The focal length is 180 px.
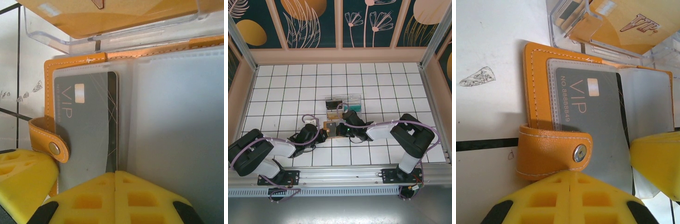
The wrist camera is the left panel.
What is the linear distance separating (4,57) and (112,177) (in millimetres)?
172

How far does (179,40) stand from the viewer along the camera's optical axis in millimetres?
77

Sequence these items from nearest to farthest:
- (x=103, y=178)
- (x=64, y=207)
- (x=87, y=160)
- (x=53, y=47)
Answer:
(x=64, y=207) → (x=103, y=178) → (x=87, y=160) → (x=53, y=47)

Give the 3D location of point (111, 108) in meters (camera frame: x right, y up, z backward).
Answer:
(0.000, 0.002, -0.091)

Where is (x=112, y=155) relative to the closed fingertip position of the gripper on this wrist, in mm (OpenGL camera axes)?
(-1, 14, 0)

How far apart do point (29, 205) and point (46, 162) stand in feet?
0.087

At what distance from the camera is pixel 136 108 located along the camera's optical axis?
84 mm

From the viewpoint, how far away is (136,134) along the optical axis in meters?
0.086

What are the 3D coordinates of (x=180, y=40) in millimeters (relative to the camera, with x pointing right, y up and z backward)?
(29, 30, -77)

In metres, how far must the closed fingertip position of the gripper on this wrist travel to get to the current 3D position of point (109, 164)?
0.009

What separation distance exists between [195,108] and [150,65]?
2.6 centimetres

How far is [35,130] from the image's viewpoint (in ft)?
0.402

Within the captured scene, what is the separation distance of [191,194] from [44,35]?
14.1cm

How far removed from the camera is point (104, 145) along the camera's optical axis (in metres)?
0.096

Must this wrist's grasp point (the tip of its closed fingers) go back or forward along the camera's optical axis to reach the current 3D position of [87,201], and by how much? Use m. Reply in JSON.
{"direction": "back", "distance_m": 0.021}

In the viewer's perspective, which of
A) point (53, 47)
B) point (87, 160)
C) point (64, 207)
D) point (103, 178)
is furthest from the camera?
point (53, 47)

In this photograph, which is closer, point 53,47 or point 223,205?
point 223,205

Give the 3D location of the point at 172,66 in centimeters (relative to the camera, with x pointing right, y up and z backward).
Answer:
(2.4, 1.8, -7.3)

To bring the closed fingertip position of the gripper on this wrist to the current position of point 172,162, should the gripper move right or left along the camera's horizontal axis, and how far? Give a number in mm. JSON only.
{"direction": "right", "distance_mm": 24}

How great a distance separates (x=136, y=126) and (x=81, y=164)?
44 mm

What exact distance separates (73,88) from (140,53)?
0.044 metres

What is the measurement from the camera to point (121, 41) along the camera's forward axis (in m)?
0.096

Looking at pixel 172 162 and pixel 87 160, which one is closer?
pixel 172 162

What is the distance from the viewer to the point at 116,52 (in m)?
0.095

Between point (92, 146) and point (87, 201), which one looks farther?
point (92, 146)

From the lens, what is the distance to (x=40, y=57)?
5.72 inches

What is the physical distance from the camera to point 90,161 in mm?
103
